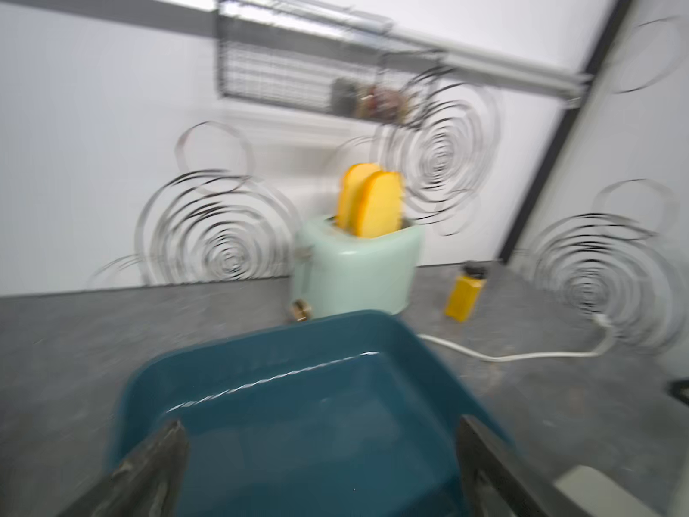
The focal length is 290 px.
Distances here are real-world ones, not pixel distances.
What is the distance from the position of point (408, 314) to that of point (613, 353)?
383 mm

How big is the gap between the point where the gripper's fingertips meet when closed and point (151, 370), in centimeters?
27.5

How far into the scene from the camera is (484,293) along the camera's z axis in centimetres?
68.4

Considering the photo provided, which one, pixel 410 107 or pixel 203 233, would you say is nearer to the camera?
pixel 410 107

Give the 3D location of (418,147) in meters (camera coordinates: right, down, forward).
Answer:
(0.157, -0.223, 0.643)

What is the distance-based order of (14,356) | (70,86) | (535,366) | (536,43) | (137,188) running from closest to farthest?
1. (14,356)
2. (70,86)
3. (137,188)
4. (535,366)
5. (536,43)

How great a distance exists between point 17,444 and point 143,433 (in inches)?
4.91

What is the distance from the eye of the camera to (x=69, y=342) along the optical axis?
364 mm

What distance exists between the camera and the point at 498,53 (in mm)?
570

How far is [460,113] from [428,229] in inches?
9.82

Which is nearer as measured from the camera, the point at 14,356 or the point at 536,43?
the point at 14,356

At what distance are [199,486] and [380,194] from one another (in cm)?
38.5

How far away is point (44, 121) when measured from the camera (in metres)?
0.38

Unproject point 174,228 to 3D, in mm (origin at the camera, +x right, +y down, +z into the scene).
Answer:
(-319, -51, 513)

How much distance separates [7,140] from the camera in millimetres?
374

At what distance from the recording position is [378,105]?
0.38 m

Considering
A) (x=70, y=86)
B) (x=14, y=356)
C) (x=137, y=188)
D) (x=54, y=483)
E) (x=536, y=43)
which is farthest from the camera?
(x=536, y=43)

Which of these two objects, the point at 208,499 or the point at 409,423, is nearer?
the point at 208,499

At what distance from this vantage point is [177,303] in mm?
466

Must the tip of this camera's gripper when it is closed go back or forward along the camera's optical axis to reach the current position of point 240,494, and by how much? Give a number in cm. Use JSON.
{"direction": "forward", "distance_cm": 16.9}

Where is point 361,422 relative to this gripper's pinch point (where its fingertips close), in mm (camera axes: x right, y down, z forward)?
(28, 136, 259)

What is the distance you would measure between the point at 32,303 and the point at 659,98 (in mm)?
1156

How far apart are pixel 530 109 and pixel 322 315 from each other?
26.26 inches

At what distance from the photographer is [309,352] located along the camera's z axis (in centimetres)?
39.4

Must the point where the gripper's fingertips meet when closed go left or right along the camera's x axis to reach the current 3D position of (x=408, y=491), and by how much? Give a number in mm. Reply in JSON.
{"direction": "right", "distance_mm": 73}

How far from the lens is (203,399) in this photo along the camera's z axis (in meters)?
0.33

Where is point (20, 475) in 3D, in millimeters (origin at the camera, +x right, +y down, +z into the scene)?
(-298, 187, 236)
